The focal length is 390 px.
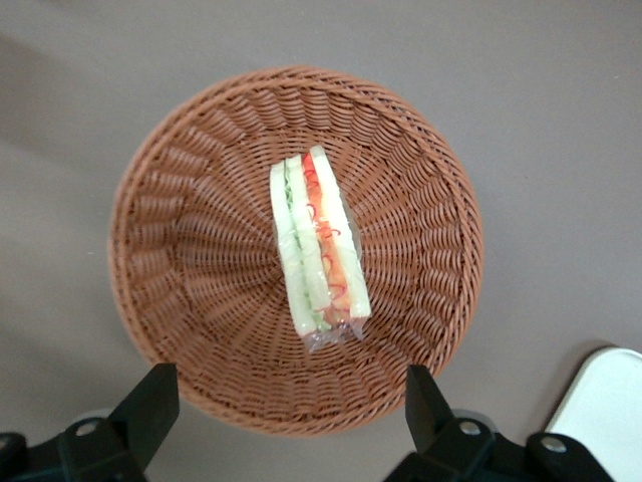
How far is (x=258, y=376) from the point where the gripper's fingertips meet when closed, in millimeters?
204

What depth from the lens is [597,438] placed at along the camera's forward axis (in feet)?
1.253

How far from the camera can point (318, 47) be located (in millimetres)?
331

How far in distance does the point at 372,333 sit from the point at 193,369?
15.9cm

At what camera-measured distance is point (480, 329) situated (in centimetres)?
36.8

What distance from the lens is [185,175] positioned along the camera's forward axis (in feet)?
1.059

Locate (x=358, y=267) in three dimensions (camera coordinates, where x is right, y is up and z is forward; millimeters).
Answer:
(22, -13, 243)

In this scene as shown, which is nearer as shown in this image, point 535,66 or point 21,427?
point 535,66

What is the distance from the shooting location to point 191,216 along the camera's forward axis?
339 millimetres

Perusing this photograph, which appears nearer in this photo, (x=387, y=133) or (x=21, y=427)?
(x=387, y=133)

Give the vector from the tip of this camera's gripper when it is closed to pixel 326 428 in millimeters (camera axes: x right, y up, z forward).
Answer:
(14, -98, 158)

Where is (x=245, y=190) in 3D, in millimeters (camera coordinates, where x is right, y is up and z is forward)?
(-67, 48, 333)

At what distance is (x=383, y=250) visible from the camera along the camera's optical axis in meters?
0.336

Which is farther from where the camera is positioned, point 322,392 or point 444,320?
point 322,392

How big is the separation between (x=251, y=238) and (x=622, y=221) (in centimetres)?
33.7

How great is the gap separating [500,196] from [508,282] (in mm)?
81

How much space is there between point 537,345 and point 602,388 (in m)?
0.077

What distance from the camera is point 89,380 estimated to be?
374 millimetres

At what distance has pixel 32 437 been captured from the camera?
38.2 cm

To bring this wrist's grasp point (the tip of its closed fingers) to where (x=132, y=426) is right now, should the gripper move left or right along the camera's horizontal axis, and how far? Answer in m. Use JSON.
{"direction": "left", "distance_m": 0.044}

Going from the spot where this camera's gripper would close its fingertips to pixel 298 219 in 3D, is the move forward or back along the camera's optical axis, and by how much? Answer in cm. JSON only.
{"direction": "forward", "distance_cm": 9.9}

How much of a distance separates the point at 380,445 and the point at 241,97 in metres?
0.344

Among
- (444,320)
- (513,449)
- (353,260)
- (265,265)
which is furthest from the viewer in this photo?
(265,265)

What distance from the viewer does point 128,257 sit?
0.308 metres

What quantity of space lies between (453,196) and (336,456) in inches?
10.96

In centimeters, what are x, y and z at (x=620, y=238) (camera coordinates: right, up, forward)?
(27.3, 0.7, 35.5)

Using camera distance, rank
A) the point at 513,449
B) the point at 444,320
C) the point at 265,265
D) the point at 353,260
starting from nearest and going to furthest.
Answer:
the point at 513,449, the point at 353,260, the point at 444,320, the point at 265,265
